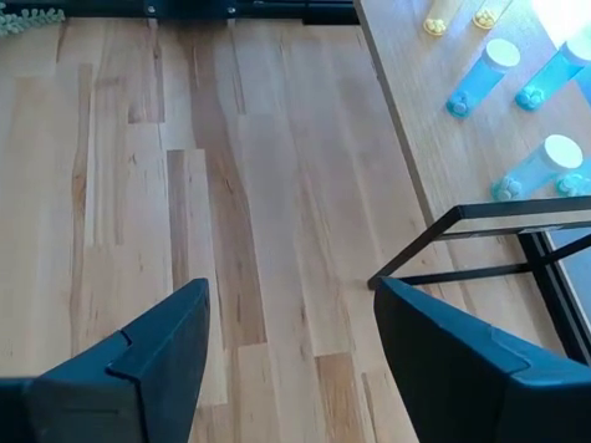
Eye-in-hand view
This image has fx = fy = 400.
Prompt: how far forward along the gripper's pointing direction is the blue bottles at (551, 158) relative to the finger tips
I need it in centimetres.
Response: 16.7 centimetres

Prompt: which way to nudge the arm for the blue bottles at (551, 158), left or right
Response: right

